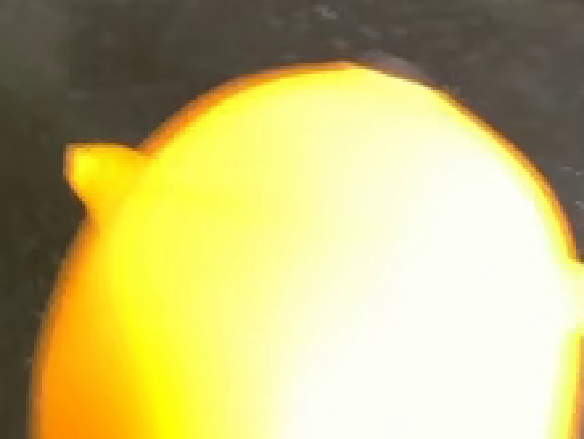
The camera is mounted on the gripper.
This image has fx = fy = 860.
Give me the depth of the surface at x=487, y=64. I need it in cm. Reply in plain English.
Answer:
Somewhere near 23.1 cm.
In this picture, how far from the camera is the surface at x=484, y=101? I need it in cm. Reply in plain English.
Answer:
The depth is 22.8 cm.
What's the spatial distance between the surface at x=548, y=107 and the surface at x=299, y=56? I need it in cm. Reply in plain English.
Answer:
It comes to 6.6 cm.
Depth of the surface at x=186, y=17 from the viewer? I need it in cm. Reply in plain English.
Answer:
Depth: 23.6 cm.
How far is the surface at x=548, y=107 from me, looking through this camera? I need it in cm. Reply in plain English.
Answer:
Depth: 22.8 cm.
the surface at x=299, y=56 further than 50 cm from cam
Answer:
no
please estimate depth for the surface at x=19, y=310
I need it in cm. Reply in plain English.
Answer:
Roughly 21.6 cm.
